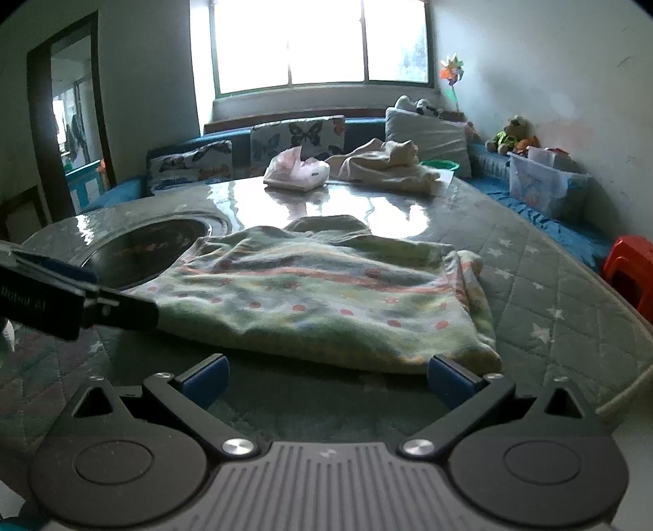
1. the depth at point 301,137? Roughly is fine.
6 feet
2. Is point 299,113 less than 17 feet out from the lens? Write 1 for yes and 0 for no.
1
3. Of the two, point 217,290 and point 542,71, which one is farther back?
point 542,71
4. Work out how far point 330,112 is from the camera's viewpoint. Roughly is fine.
7 feet
